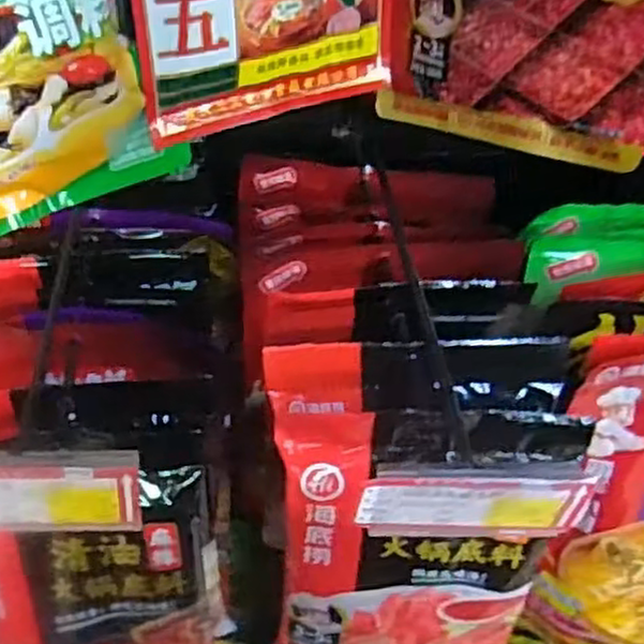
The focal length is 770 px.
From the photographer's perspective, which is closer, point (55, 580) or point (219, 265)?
point (55, 580)

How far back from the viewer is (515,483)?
33.1 cm

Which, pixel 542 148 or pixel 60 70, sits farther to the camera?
pixel 542 148

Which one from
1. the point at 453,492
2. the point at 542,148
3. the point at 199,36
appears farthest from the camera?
the point at 542,148

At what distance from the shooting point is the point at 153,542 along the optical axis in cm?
40.4

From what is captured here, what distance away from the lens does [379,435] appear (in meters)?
0.44

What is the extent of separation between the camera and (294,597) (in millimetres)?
480

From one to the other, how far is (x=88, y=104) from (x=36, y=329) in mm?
130

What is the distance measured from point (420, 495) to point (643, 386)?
8.02 inches

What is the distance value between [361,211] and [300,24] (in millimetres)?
148

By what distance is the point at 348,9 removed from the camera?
17.86 inches

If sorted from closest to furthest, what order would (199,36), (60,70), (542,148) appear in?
(60,70) < (199,36) < (542,148)

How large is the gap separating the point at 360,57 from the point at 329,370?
19.5 centimetres

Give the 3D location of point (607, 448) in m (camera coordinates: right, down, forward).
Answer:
(0.167, 0.075, 0.496)

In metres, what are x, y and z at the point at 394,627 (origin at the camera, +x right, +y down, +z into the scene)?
(0.041, 0.183, 0.484)

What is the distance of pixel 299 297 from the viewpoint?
449mm

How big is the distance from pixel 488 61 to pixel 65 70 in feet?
0.77

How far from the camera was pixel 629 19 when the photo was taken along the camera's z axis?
407mm

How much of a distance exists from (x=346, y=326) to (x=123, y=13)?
214 millimetres

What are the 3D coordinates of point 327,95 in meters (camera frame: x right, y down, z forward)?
(0.002, -0.142, 0.483)

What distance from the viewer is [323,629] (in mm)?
488

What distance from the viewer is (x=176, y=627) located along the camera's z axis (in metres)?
0.44

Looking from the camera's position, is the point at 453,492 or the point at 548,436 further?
the point at 548,436
